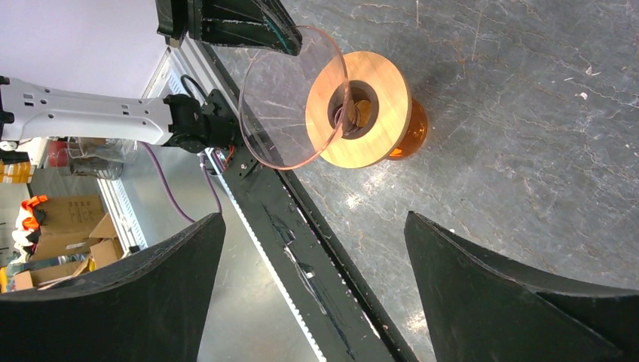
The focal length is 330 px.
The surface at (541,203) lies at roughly 0.362 meters from the camera.
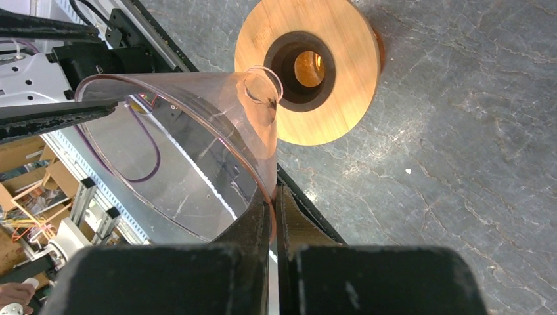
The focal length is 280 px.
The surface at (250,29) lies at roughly 0.224 meters from the camera.
